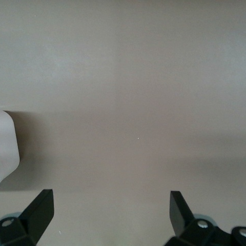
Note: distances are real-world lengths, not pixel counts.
- Distance between point <63, 109> and point <222, 168> please
- ~19.6 inches
- What's the distance to point <165, 166> from the camera position?
- Roughly 23.2 inches.
- the depth at point <143, 167>?
- Point <143, 167> sits about 23.4 inches away.
- Please estimate how far point <105, 181> lies from point <143, 167>.
- I get 5.0 inches.
- From this vantage point, how far off is point <105, 181>?
- Maybe 24.1 inches.
